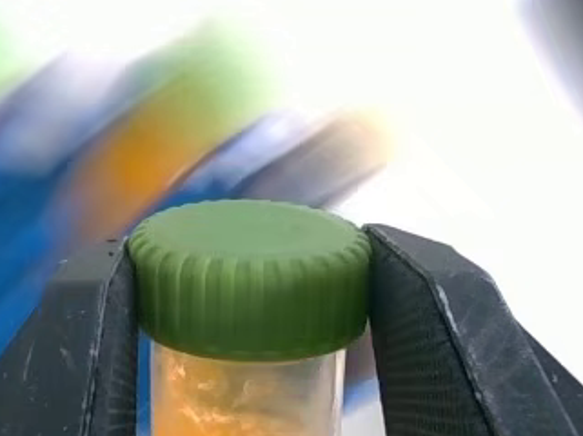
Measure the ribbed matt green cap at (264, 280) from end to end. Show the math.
Physical size ≈ 2.9 cm
Edges: (137, 280), (367, 280)
Apparent size = 367 - 137 = 230 px
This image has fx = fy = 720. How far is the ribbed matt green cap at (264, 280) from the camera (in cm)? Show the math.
Distance = focal length * physical size / apparent size = 720 * 2.9 / 230 = 9.1 cm
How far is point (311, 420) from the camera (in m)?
0.092
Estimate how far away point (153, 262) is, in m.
0.092
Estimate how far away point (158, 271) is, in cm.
9.1
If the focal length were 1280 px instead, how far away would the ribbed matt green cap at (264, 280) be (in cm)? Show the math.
Distance = focal length * physical size / apparent size = 1280 * 2.9 / 230 = 16.1 cm
